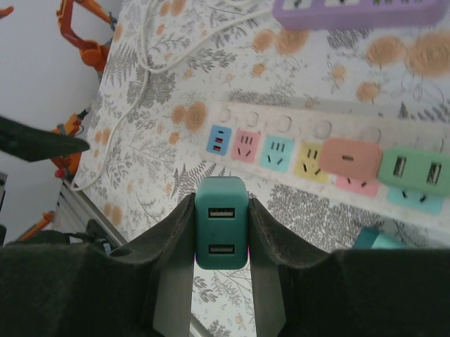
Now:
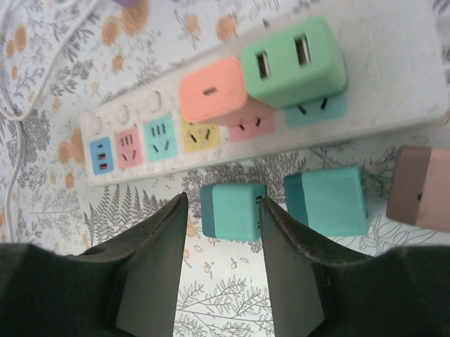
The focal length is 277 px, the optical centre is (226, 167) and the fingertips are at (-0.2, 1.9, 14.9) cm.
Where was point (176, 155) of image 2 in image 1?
[284, 172]
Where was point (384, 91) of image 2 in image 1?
out of view
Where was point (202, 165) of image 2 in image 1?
[300, 188]
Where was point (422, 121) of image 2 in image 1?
out of view
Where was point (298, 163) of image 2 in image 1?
[376, 222]
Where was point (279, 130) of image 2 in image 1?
[378, 198]
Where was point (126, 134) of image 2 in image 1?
[248, 135]
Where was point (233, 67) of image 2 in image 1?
[375, 154]
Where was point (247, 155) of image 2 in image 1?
[343, 201]
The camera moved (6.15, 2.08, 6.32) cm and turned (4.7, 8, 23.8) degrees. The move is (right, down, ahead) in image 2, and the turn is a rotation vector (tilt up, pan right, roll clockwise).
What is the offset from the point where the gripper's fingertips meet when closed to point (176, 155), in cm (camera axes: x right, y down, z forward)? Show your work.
Same point in image 1: (284, 172)
Lens distortion: small
Corrected for the turn = (284, 172) rotated by (-4.7, -8, -23.8) degrees = (247, 178)
Parallax in x = 247 − 176 = 71 px
Pixels from centre = 247 − 226 = 21 px
Depth = (focal length × move right − pixels from centre × move ahead) ÷ parallax = (277 × 6.15 − 21 × 6.32) ÷ 71 = (1703.55 − 132.72) ÷ 71 = 1570.83 ÷ 71 = 22.1 cm
Right of the camera = (x − centre x) × depth ÷ focal length = (176 − 226) × 22.1 ÷ 277 = -4.0 cm
Down from the camera = (y − centre y) × depth ÷ focal length = (155 − 167) × 22.1 ÷ 277 = -1.0 cm
Offset = (right, down, depth) − fingertips = (-4.0, -1.0, 22.1) − (-0.2, 1.9, 14.9) = (-3.8, -2.9, 7.2) cm
Is that point where the fingertips would close? no
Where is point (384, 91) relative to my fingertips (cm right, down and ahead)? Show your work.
Same point in image 1: out of view, so can't triangulate
Depth ≈ 13.8 cm
Right of the camera = (x − centre x) × depth ÷ focal length = (384 − 226) × 13.8 ÷ 277 = 7.9 cm
Down from the camera = (y − centre y) × depth ÷ focal length = (91 − 167) × 13.8 ÷ 277 = -3.8 cm
Offset = (right, down, depth) − fingertips = (7.9, -3.8, 13.8) − (-0.2, 1.9, 14.9) = (8.1, -5.7, -1.1) cm
Is that point where the fingertips would close? no
